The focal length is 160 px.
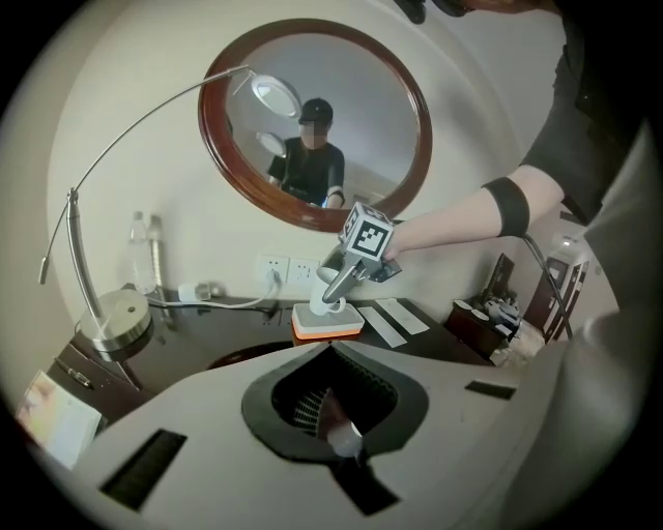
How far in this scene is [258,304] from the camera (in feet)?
1.428

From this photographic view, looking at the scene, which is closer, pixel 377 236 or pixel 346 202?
pixel 377 236

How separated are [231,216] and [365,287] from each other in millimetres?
521

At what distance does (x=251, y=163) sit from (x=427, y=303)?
1.088 metres

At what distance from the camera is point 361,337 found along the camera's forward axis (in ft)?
1.319

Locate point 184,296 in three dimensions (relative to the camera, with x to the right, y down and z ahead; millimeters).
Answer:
(-366, 87, 317)

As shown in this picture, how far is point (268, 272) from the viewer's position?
446mm

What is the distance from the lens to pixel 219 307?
366 millimetres

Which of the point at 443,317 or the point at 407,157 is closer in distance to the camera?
the point at 407,157

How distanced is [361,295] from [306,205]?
0.406 meters

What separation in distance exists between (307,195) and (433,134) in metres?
0.649

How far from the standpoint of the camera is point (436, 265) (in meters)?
0.762

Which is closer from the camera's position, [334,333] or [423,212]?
[334,333]

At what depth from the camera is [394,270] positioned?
0.332 m

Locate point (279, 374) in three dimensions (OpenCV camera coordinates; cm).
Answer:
(-2.5, 5.9, 7.1)

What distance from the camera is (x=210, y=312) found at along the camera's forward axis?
1.123 feet

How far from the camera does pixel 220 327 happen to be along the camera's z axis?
0.310 m
